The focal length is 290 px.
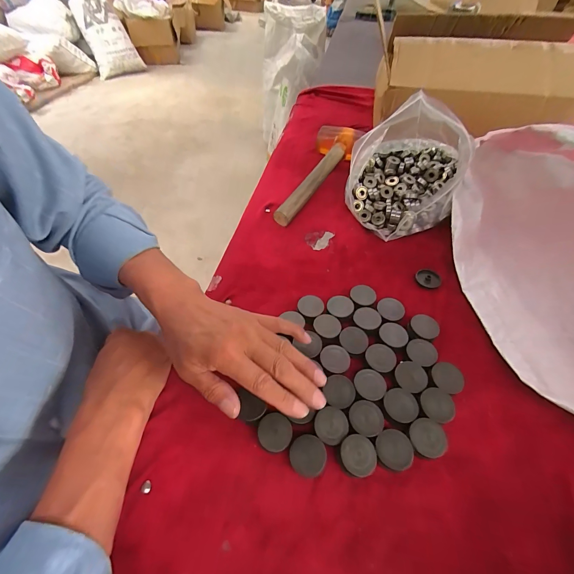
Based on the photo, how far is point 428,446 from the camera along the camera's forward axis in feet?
0.88

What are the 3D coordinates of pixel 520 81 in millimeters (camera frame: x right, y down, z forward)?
(498, -440, 623)

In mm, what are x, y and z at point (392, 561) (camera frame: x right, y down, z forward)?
(82, 214, 227)

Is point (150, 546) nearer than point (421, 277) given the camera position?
Yes

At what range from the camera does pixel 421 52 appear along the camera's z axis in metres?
0.60

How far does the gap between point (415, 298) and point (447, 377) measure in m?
0.11

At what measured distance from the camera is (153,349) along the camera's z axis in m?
0.32

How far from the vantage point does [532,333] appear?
348 mm

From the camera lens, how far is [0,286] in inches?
8.40

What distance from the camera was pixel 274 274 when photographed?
0.41 metres

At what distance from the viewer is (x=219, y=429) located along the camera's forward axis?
0.29 meters

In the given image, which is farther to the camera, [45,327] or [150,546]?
[45,327]

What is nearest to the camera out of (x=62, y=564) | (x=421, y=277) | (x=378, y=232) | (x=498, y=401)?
(x=62, y=564)

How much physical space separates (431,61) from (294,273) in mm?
576

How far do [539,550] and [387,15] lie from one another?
6.863 feet

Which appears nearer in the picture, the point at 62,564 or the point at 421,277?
the point at 62,564

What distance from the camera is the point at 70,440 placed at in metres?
0.23

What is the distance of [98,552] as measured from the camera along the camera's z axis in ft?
0.65

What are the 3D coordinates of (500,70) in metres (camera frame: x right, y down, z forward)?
(0.449, -0.455, 0.613)

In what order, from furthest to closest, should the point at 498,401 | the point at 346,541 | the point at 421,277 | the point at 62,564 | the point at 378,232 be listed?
the point at 378,232 → the point at 421,277 → the point at 498,401 → the point at 346,541 → the point at 62,564

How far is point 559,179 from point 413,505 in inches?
21.15

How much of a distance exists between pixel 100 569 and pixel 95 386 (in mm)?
132

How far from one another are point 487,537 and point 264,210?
479 mm
